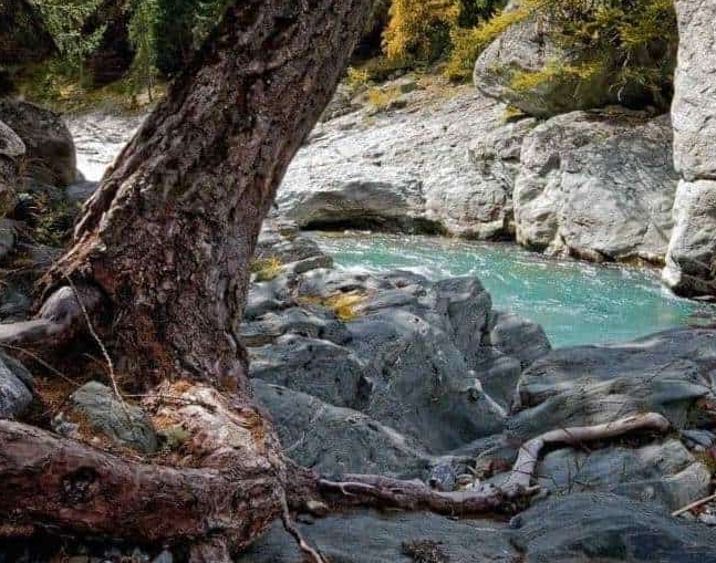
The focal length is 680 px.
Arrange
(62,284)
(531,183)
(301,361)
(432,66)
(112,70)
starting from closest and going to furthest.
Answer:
(62,284)
(301,361)
(531,183)
(432,66)
(112,70)

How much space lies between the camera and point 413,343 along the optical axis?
598 centimetres

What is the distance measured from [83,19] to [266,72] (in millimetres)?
7924

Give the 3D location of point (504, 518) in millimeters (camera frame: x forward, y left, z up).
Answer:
(3419, -730, -1181)

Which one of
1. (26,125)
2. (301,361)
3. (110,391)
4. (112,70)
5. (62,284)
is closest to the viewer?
(110,391)

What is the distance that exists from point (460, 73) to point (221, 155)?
2380 cm

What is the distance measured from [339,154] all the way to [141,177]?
1865 centimetres

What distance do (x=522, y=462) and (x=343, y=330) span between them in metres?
2.11

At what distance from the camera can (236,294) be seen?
3.24 m

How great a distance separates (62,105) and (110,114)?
286 centimetres

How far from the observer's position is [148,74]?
98.8 ft

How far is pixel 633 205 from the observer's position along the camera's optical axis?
47.7ft

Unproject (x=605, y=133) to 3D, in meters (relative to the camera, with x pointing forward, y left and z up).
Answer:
(16.12, -5.95, 3.56)

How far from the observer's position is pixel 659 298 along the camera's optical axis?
12233 millimetres

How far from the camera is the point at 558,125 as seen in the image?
670 inches

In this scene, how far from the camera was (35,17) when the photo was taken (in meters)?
9.05

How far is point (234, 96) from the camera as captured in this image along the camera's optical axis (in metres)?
3.09

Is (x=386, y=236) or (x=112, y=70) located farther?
(x=112, y=70)

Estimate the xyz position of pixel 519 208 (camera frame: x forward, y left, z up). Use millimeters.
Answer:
(16786, -4011, 1813)

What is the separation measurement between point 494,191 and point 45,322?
15873 millimetres

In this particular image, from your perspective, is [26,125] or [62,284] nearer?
[62,284]

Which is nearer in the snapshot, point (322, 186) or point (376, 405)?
point (376, 405)

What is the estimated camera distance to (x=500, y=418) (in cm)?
602
